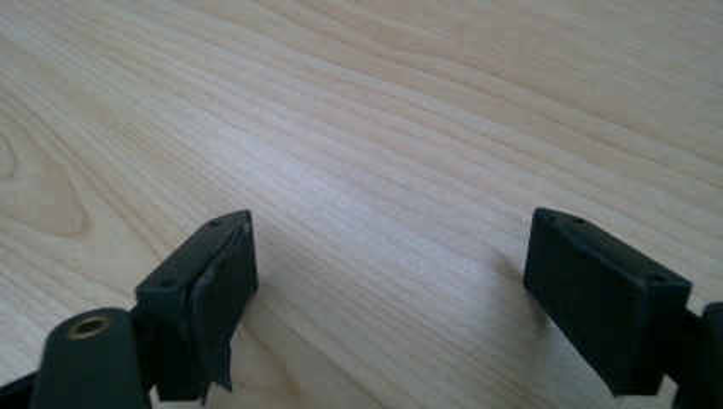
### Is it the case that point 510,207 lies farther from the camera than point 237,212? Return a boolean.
true

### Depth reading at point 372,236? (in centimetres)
11.2

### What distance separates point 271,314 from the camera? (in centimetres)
10.0

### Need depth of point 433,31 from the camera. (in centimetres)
15.8

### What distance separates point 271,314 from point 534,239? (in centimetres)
6.9

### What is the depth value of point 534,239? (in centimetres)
8.6

